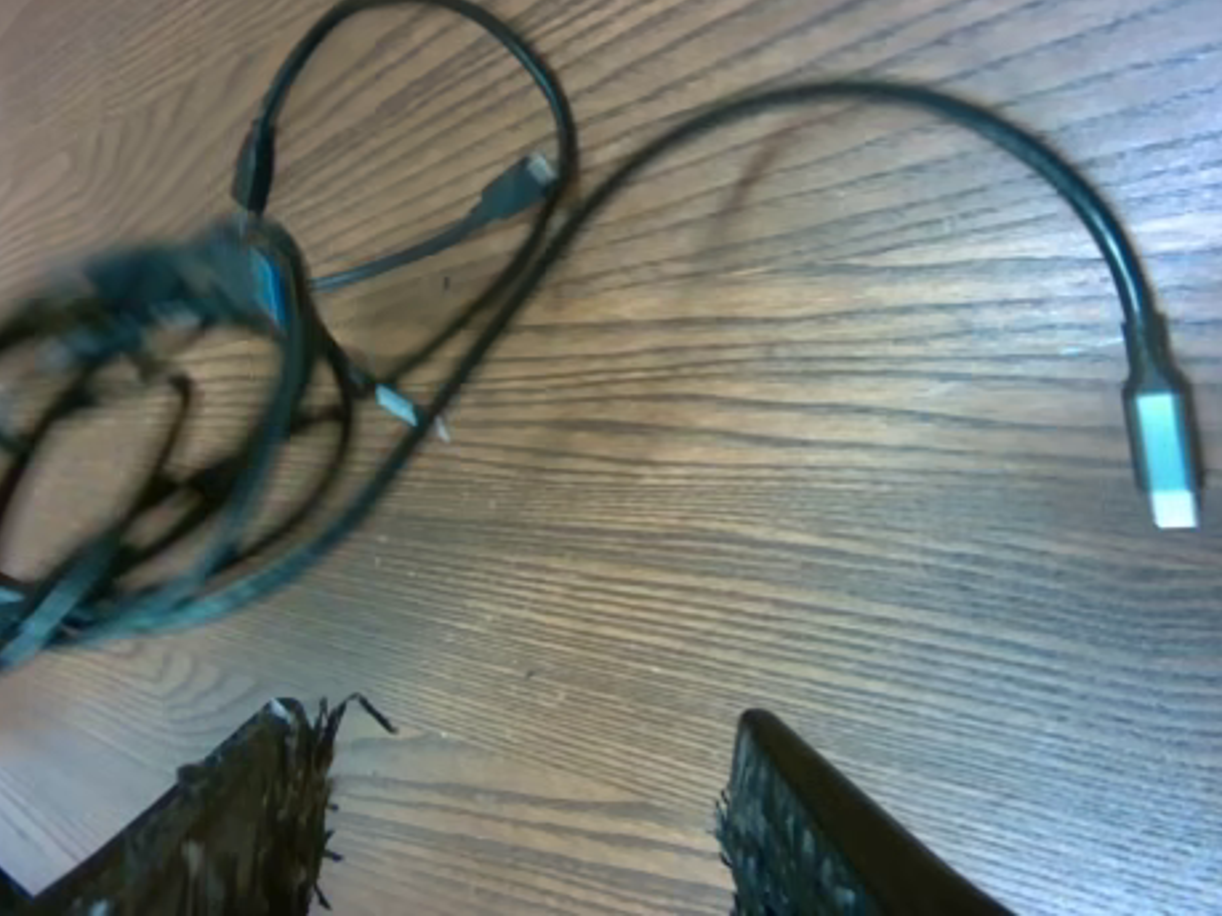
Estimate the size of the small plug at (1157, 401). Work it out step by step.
Physical size ≈ 4.1 cm
Edges: (1146, 331), (1179, 528)
Size in pixels = √((1179 - 1146)² + (528 - 331)²) = 200 px
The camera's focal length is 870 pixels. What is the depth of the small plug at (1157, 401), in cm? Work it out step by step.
Distance from the camera = focal length × physical size / size in pixels = 870 × 4.1 / 200 = 17.8 cm
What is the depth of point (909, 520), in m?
0.21
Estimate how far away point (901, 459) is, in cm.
21.1
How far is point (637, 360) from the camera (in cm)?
25.6
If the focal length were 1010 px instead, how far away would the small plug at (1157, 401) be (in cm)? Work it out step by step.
Distance from the camera = focal length × physical size / size in pixels = 1010 × 4.1 / 200 = 20.7 cm
